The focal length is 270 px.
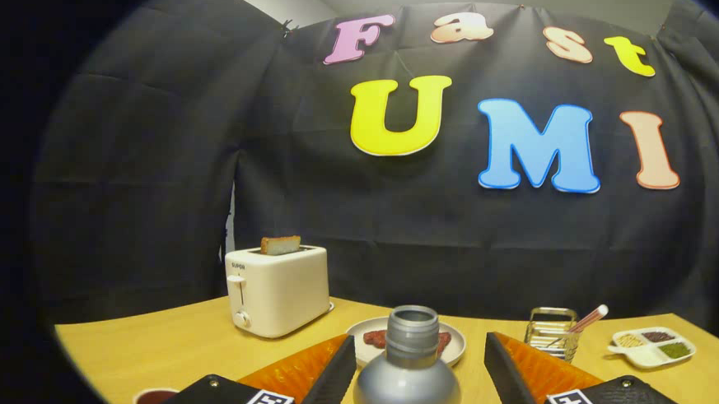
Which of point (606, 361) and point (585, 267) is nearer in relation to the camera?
point (606, 361)

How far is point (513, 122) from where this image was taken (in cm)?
61.6

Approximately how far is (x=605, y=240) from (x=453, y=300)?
0.44 metres

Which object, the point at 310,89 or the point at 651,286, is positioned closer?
the point at 651,286

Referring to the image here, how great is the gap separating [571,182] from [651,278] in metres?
0.40

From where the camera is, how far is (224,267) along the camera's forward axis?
1.01 m

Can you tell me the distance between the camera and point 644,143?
0.43 metres

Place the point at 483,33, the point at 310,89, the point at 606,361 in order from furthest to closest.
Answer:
the point at 310,89
the point at 483,33
the point at 606,361

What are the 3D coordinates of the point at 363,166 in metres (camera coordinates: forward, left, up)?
(0.779, -0.009, 0.118)

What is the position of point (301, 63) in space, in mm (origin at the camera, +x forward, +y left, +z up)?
(1019, 294, 690)

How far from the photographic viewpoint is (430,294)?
62.9cm

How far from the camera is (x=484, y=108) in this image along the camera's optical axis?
0.66 metres

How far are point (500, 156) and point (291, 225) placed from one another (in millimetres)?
665

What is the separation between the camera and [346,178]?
79.9 centimetres

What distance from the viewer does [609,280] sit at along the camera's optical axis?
42.8 centimetres

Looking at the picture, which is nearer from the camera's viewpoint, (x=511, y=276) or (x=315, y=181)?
(x=511, y=276)

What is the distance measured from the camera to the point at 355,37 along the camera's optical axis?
3.068ft

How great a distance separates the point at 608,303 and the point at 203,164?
4.680 feet

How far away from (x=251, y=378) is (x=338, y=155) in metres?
0.78

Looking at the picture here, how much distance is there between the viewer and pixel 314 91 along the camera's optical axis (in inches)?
36.78

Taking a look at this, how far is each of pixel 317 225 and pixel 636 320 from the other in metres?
0.92

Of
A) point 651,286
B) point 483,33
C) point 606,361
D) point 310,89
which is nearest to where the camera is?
point 606,361

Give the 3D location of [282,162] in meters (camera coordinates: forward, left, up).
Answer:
(0.927, 0.276, 0.163)
